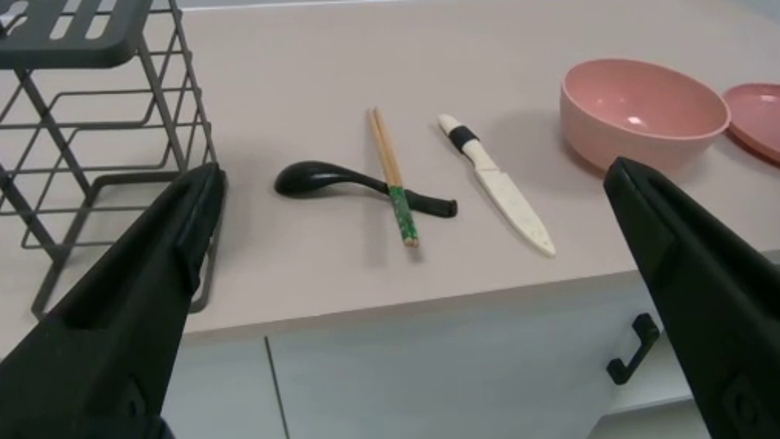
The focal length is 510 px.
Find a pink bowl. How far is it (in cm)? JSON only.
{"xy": [646, 116], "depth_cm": 52.9}
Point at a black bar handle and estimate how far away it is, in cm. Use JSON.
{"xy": [621, 370], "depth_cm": 53.6}
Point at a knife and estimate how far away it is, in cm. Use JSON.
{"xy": [498, 185], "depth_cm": 46.4}
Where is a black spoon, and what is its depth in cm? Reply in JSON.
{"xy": [307, 176], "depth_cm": 44.9}
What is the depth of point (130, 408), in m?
0.079
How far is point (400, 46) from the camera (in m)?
0.703
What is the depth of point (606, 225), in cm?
44.2
